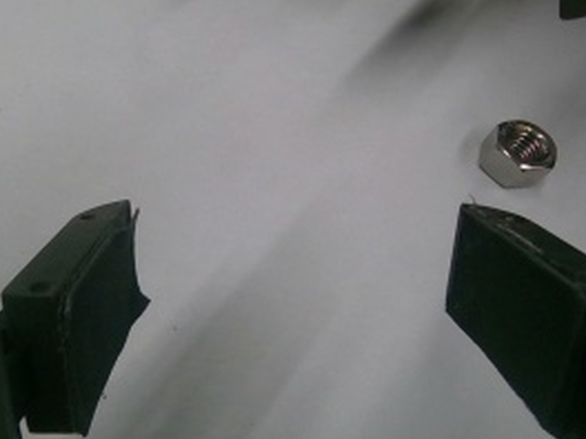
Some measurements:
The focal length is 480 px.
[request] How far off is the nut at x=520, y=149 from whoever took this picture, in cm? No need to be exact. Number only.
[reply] 16
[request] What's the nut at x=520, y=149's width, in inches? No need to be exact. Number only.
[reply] 1
